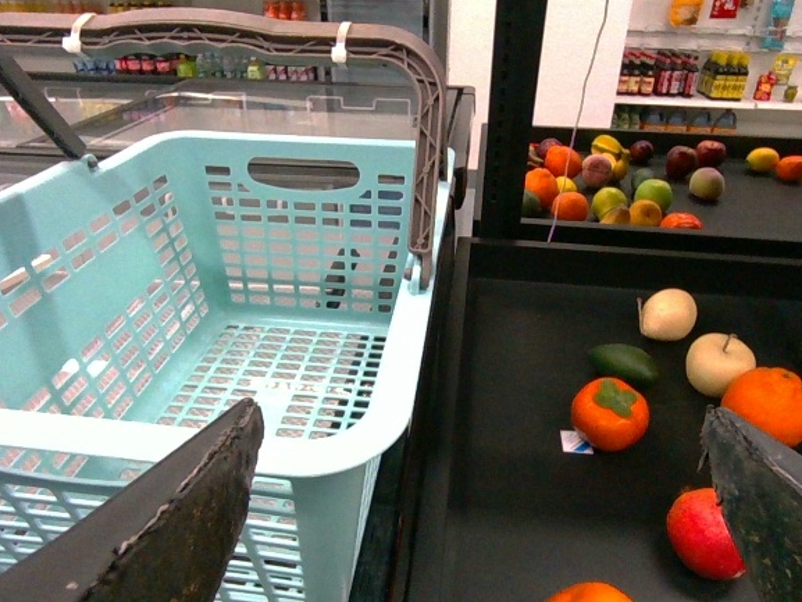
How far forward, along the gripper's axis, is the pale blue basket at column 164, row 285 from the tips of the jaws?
The pale blue basket at column 164, row 285 is 13.3 in ahead.

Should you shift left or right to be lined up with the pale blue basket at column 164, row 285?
Left, as far as I can tell.

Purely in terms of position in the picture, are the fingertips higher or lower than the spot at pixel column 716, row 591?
In the picture, the fingertips appear higher than the spot at pixel column 716, row 591.

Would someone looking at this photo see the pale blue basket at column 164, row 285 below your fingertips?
No.

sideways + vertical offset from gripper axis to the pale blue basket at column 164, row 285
It's 9.3 in left and 6.0 in down.

